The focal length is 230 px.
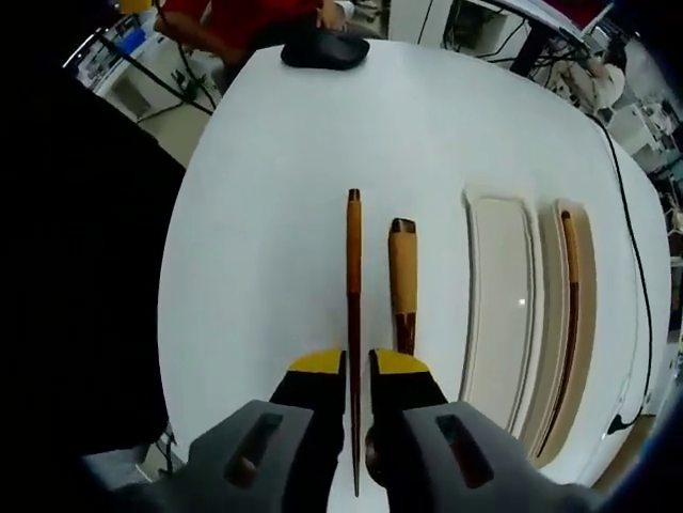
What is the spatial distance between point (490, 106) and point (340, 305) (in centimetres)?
23.2

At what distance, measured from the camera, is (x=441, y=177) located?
0.144 m

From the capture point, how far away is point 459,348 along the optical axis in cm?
11.9

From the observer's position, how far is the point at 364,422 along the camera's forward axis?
4.36 inches

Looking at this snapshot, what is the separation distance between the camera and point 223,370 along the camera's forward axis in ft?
0.391

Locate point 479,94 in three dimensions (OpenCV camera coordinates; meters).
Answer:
(0.133, -0.163, 0.166)

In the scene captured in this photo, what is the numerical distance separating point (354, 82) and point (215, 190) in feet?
0.512

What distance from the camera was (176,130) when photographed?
1122 mm

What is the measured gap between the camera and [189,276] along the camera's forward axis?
13.3 centimetres

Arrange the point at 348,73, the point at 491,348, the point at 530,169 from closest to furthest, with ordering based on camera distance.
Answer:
the point at 491,348
the point at 530,169
the point at 348,73

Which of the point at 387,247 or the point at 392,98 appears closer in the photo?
the point at 387,247

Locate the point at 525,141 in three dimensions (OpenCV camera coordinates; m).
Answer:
(0.168, -0.107, 0.153)

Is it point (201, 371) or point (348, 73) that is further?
point (348, 73)

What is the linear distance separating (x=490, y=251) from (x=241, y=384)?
187 mm

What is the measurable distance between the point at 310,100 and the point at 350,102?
0.036 meters

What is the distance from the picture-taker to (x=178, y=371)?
0.118 meters

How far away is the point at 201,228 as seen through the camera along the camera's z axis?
14.1 centimetres
